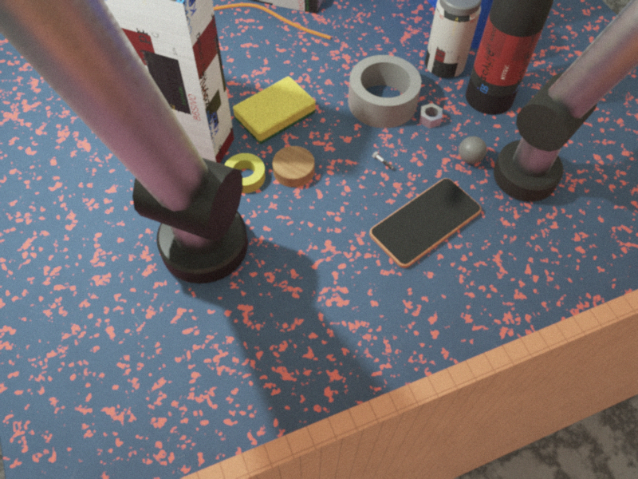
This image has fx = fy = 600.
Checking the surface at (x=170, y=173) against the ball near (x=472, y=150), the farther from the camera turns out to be the ball near (x=472, y=150).
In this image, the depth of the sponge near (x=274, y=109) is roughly 90.9 centimeters.
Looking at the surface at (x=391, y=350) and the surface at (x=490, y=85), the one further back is the surface at (x=490, y=85).
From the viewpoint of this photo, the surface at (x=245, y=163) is 87.2 centimeters away.
